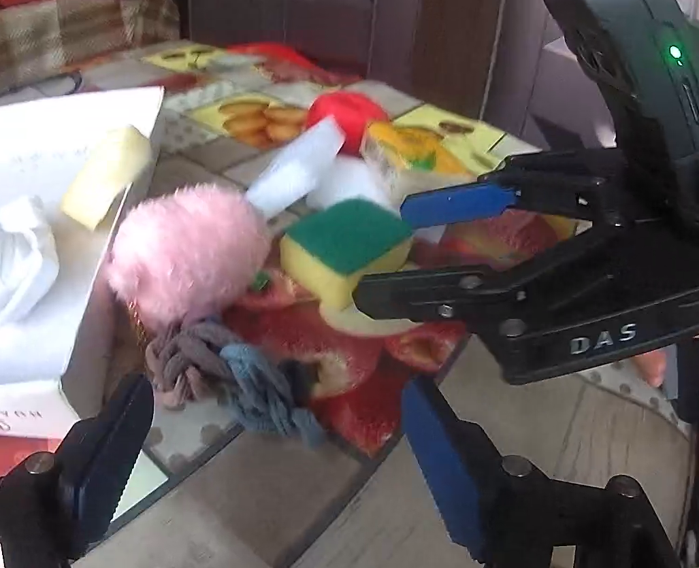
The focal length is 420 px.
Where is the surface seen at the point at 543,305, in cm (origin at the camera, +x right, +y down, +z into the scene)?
(5.8, 0.6, 11.5)

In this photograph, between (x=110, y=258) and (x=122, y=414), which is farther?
(x=110, y=258)

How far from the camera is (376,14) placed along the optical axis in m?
0.655

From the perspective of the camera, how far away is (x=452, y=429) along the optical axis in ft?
0.292

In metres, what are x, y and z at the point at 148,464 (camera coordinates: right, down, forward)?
(-0.071, 0.067, 0.130)

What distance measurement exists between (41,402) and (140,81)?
47.3cm

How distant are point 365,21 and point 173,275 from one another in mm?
736

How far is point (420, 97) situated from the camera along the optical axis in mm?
582

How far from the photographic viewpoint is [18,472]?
5.7 centimetres

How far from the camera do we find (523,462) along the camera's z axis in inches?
3.03

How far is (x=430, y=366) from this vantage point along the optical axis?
18.7 cm

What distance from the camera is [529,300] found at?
0.120 m

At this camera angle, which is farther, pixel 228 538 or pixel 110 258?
pixel 110 258

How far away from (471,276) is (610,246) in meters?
0.050

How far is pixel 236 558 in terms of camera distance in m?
0.113

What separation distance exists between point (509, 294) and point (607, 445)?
11.2 centimetres

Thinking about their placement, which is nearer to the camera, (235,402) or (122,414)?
(122,414)
